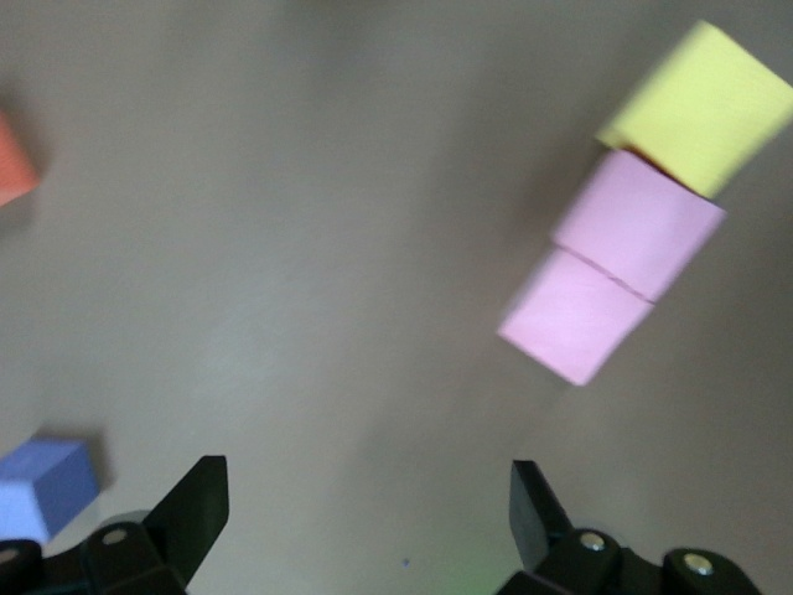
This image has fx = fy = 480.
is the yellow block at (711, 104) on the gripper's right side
yes

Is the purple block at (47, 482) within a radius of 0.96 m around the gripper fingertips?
yes

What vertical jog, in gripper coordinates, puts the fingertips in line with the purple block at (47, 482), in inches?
down by 4.5 in

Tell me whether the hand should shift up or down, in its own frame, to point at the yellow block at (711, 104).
up

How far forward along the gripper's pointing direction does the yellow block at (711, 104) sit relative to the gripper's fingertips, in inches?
3.4 in

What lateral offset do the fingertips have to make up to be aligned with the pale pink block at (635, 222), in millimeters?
right by 137 mm

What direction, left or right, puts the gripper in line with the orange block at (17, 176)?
left

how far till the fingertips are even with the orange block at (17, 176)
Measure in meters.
0.215 m

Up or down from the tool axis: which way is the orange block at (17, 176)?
up

